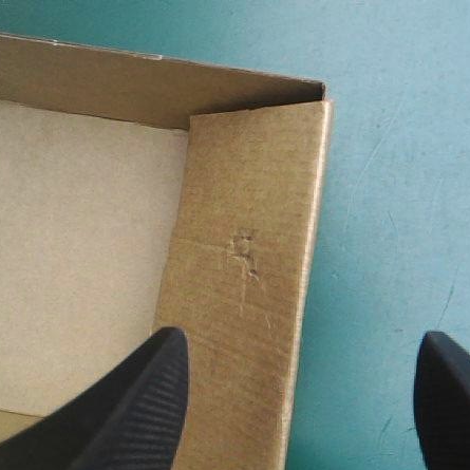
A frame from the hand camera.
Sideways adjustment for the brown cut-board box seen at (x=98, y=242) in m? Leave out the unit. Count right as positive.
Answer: -0.117
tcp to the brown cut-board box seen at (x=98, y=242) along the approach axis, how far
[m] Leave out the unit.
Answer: 0.180
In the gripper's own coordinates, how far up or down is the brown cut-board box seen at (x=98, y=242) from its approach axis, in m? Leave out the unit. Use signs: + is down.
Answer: 0.042
